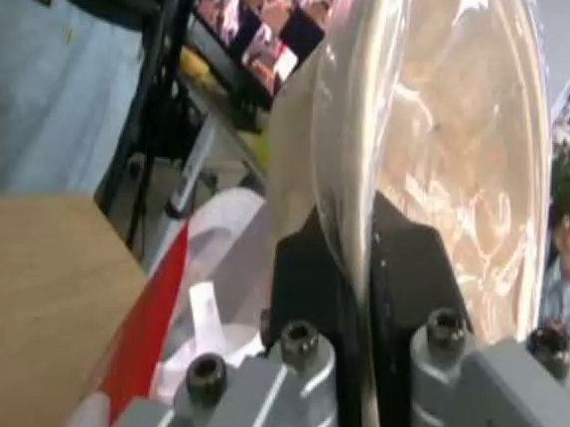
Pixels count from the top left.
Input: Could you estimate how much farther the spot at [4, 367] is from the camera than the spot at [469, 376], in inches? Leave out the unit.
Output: 14.6
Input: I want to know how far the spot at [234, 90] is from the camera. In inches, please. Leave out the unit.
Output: 55.0
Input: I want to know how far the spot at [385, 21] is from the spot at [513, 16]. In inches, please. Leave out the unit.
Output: 3.3
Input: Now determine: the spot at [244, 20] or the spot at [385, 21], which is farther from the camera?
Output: spot at [244, 20]
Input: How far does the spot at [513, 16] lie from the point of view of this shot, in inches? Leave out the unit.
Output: 6.9
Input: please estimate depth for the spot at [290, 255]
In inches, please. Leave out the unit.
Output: 5.1
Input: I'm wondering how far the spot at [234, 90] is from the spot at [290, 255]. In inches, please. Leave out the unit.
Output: 51.4
